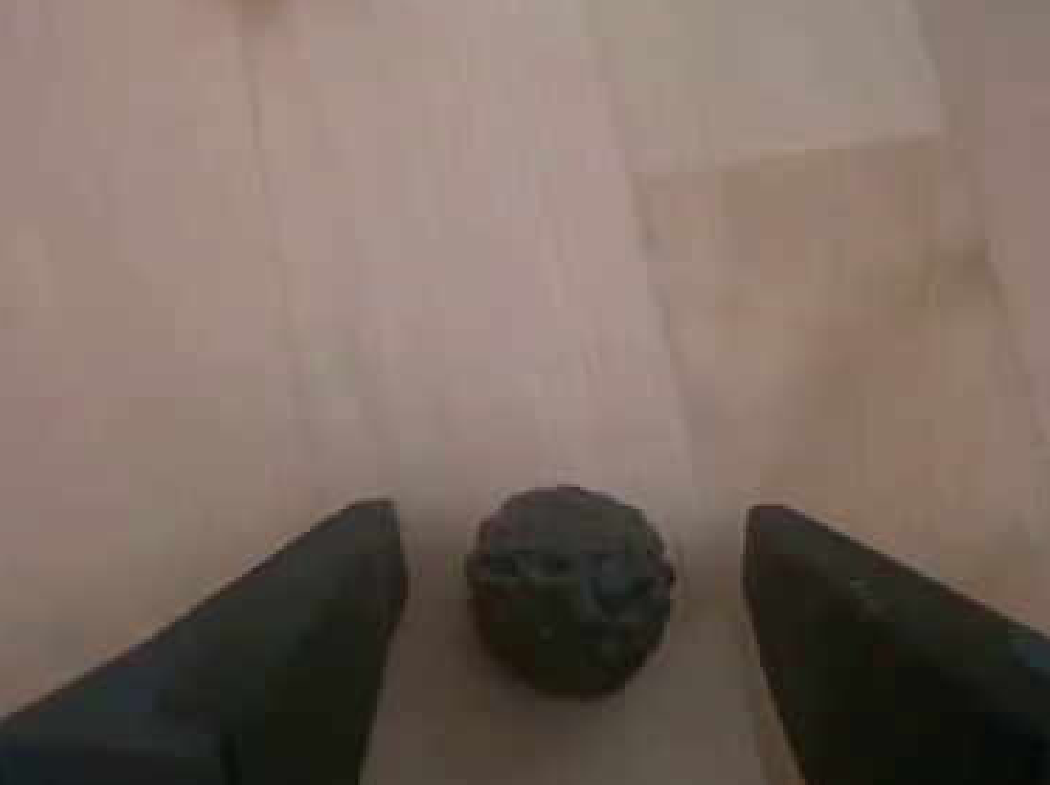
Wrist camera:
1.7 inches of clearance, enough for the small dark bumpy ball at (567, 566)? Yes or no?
yes
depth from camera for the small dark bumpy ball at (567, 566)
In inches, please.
4.0
